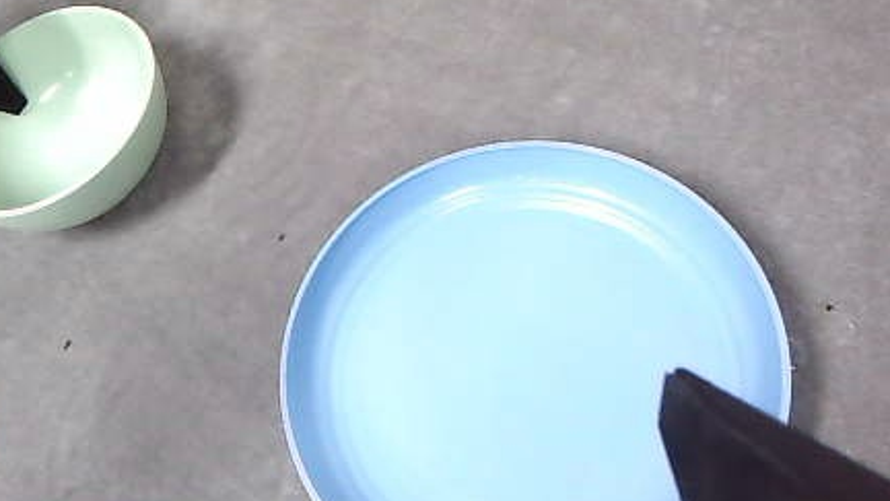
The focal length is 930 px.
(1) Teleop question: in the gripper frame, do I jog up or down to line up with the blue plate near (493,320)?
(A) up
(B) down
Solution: (B)
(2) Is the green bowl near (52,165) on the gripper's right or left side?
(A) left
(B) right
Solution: (A)
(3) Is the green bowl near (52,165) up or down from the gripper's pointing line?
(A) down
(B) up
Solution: (A)
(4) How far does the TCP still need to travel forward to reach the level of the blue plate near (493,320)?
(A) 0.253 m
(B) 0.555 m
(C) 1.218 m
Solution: (A)
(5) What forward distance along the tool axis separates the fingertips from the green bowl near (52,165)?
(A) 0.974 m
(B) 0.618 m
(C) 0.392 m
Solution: (C)
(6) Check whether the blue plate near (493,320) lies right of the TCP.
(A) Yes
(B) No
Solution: (A)
